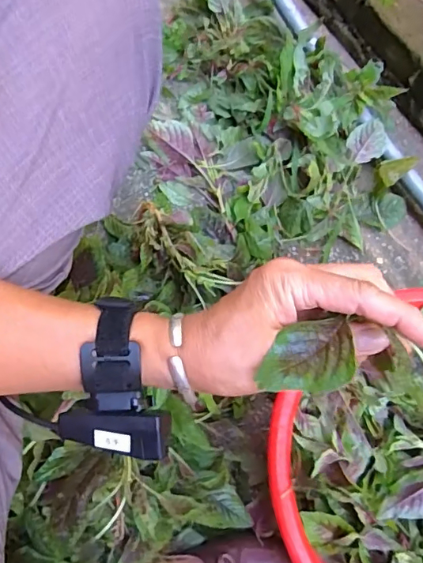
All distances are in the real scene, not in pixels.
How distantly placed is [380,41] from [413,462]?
1.848 ft

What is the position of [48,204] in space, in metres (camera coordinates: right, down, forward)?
(-0.110, -0.052, 0.322)

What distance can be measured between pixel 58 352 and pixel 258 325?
119 millimetres

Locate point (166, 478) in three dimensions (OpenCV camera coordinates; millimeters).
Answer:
(-48, 197, 501)

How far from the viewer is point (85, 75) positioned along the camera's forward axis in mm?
295

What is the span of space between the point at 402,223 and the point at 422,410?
0.277 metres

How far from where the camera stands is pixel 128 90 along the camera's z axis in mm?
323

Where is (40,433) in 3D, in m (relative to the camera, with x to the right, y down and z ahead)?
(-0.156, 0.137, 0.439)

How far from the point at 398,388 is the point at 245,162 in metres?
0.354

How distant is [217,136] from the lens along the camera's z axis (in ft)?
2.307

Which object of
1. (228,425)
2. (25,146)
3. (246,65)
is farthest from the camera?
(246,65)

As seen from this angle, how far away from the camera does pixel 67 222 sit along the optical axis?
13.14 inches

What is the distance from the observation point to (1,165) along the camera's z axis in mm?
295

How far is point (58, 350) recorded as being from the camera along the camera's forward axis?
28.9cm

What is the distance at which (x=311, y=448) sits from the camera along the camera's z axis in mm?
530

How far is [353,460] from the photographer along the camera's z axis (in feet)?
1.741

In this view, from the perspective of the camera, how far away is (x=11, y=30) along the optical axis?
0.274m

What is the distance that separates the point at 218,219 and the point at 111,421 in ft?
1.334

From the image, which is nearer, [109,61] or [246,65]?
[109,61]

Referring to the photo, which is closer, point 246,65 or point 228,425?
point 228,425

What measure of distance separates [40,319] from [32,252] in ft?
0.205

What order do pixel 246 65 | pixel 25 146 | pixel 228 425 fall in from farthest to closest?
pixel 246 65 > pixel 228 425 > pixel 25 146

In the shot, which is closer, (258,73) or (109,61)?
(109,61)
